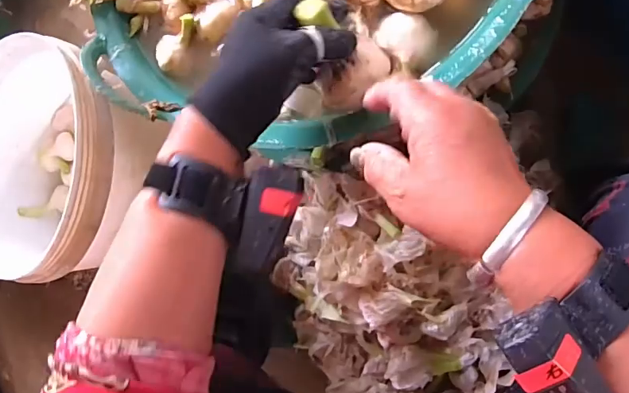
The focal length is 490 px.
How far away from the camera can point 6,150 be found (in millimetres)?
662

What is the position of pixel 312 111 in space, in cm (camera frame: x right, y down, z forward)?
(-0.2, -7.7, 44.0)

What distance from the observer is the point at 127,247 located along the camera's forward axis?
10.73 inches

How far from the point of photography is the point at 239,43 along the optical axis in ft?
1.030

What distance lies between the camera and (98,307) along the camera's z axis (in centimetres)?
25.5

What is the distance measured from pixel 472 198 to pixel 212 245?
6.40 inches

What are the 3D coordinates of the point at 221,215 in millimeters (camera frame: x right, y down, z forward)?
(-59, 13, 311)

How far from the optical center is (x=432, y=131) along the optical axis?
0.246m

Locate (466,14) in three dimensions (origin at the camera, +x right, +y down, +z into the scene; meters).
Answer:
(0.137, -0.162, 0.402)

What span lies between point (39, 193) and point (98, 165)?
0.299 metres

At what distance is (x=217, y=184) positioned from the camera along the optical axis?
11.74 inches

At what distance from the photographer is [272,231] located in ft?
1.012

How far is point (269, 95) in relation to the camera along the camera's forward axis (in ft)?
1.070

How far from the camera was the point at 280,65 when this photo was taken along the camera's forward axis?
1.030ft
